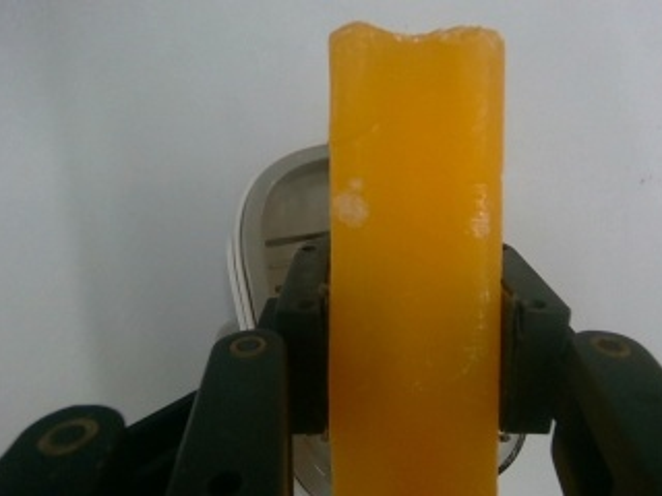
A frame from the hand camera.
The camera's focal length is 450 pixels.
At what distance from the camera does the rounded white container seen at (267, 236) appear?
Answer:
About 15.7 cm.
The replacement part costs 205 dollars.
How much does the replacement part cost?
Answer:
205 dollars
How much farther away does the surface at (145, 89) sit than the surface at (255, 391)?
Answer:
About 14.6 cm.
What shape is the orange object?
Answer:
It is a long, straight bar with an uneven top end.
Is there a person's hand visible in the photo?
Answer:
No, there isn't.
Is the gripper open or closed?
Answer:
The gripper is partly open, with its jaws on either side of an object.
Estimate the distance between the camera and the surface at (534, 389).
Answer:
About 7.5 cm.
